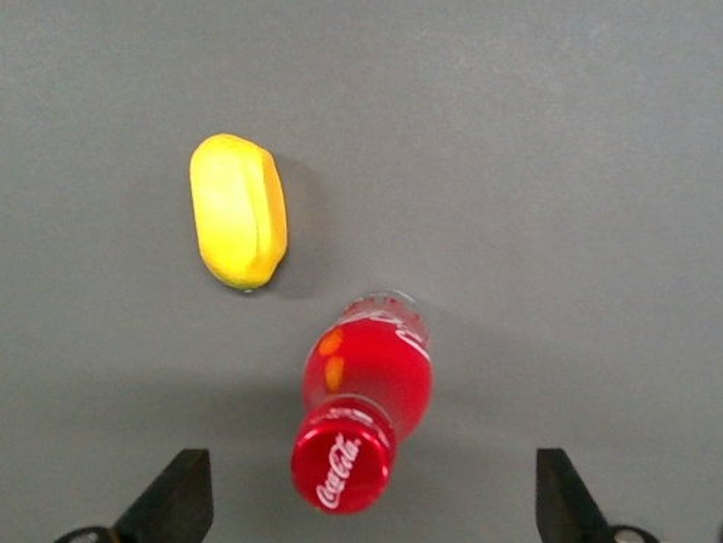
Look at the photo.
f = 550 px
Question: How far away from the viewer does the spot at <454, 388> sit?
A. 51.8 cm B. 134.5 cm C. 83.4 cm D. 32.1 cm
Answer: D.

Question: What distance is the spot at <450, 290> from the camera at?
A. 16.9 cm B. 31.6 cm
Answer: B.

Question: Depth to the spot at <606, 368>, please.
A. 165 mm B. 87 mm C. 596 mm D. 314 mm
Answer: D.

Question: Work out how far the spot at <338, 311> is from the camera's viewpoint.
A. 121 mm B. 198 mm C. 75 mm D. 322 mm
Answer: D.

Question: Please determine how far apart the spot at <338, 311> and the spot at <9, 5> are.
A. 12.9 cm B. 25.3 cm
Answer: B.

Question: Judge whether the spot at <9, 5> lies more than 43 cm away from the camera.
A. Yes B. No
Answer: B.

